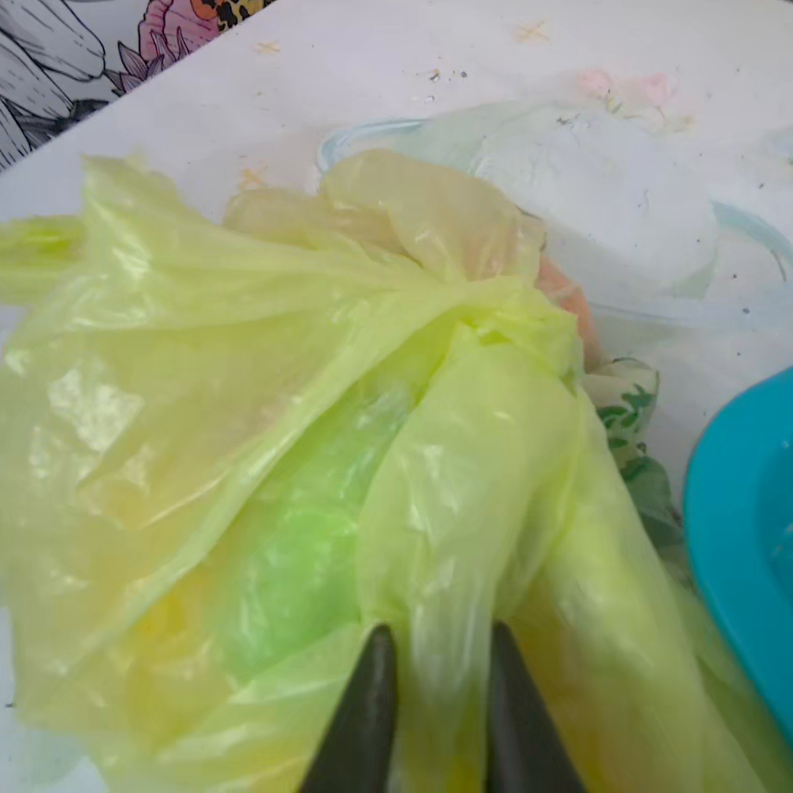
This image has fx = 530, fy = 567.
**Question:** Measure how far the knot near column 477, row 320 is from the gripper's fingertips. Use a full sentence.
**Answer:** The knot near column 477, row 320 lies roughly 0.059 m from the fingertips.

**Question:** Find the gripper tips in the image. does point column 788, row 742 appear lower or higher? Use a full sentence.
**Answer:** Point column 788, row 742 is lower in the image.

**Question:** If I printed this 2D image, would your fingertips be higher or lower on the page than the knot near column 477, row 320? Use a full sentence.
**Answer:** The fingertips are lower in the 2D image.

